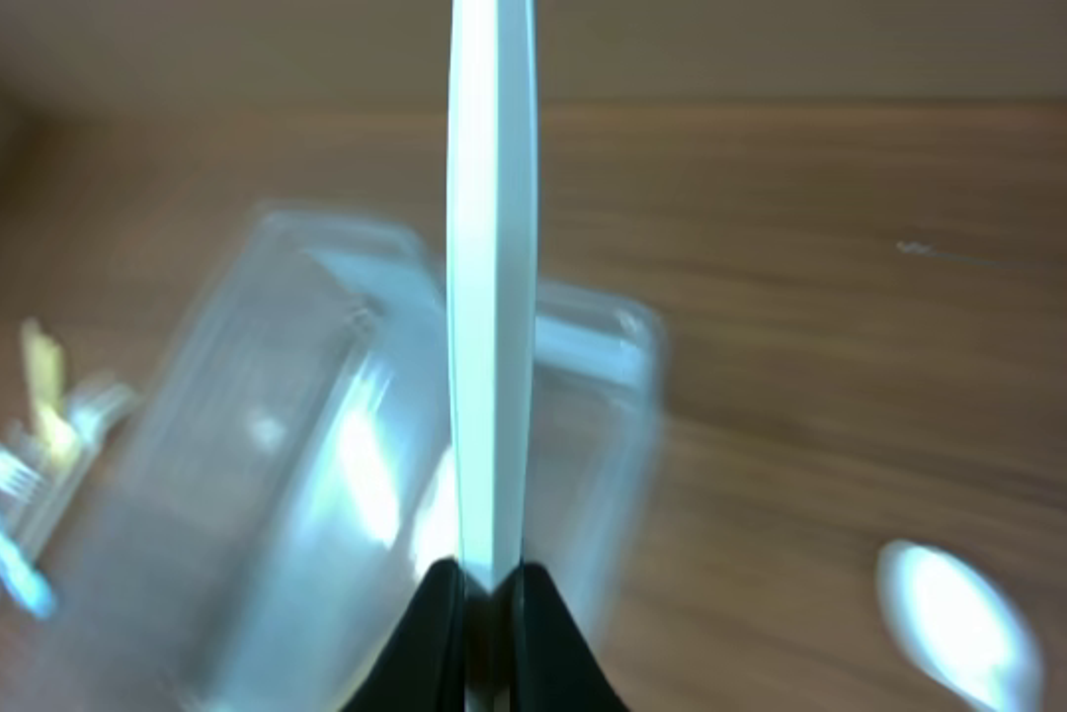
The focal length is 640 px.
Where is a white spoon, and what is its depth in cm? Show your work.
Position in the image: (957, 625)
Endpoints: (921, 668), (998, 592)
Size in pixels = sqrt((998 - 921)^2 + (668 - 592)^2) = 108 px
Physical size ≈ 4.8 cm
Depth = focal length * physical size / size in pixels = 640 * 4.8 / 108 = 28.4 cm
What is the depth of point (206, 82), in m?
0.619
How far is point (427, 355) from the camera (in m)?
0.441
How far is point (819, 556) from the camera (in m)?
0.309
